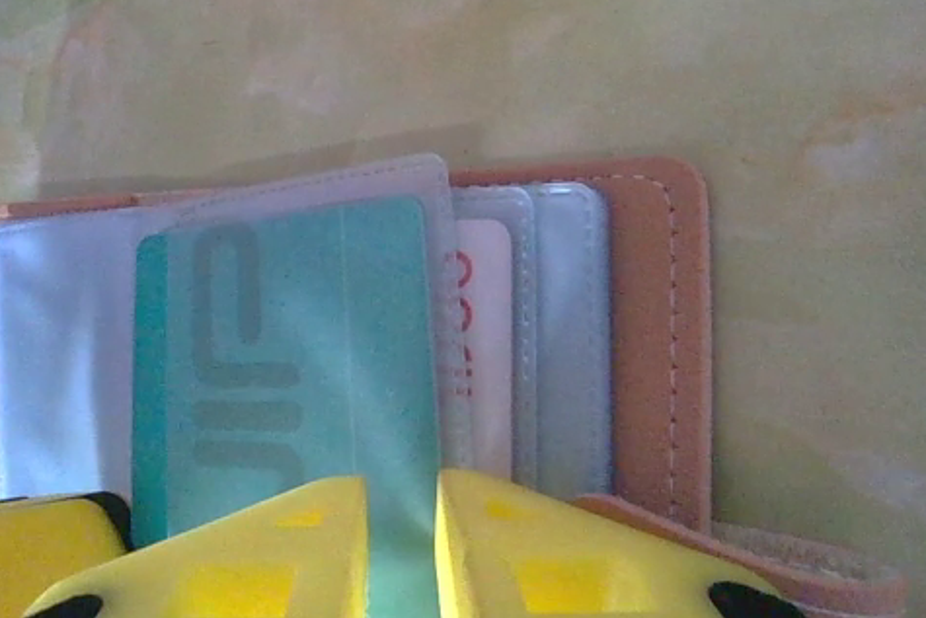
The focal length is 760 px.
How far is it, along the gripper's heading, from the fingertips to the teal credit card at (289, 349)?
Still 2.2 cm.
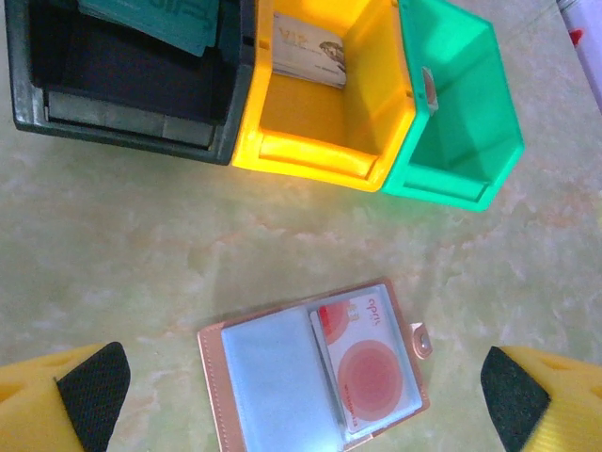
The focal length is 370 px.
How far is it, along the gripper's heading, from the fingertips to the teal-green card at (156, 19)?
Still 24.5 cm.
